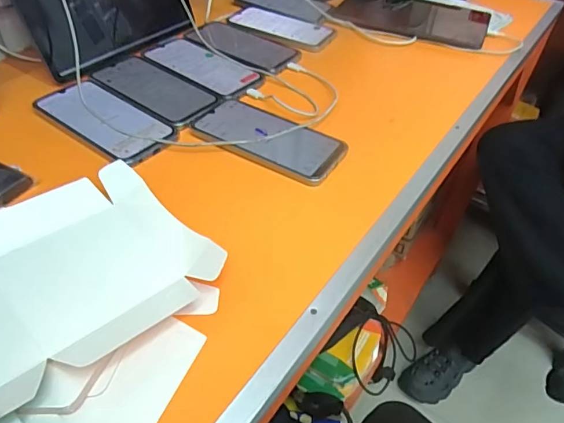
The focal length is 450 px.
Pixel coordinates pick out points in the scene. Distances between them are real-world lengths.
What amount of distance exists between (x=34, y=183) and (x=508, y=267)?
85.6 cm

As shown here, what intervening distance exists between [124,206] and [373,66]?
0.427m

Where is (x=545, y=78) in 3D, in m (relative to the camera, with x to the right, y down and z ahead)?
(0.878, -0.441, 1.476)

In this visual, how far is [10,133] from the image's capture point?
1.658 ft

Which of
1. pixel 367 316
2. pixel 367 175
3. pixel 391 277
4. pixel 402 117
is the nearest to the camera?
pixel 367 175

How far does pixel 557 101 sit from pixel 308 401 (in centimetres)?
126.0

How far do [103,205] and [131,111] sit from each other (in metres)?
0.164

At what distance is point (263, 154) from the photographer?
0.487m

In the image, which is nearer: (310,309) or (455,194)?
(310,309)

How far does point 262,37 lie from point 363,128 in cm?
27.5

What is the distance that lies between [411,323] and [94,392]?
1.123m

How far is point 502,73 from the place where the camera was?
0.646 m

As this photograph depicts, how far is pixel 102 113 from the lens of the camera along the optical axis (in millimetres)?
529

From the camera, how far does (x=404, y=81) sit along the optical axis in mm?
635

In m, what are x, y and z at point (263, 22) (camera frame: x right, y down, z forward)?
(-0.029, -0.307, 0.739)

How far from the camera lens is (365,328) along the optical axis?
943 mm

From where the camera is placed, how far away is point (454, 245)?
56.33 inches

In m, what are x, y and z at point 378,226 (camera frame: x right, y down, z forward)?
(0.091, 0.014, 0.421)

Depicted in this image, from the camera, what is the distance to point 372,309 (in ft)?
3.167

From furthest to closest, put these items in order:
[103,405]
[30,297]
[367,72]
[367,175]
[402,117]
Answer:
[367,72], [402,117], [367,175], [30,297], [103,405]

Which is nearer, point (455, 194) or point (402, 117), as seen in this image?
point (402, 117)

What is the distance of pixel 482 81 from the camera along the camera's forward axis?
0.624 meters

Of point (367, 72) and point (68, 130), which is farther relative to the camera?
point (367, 72)
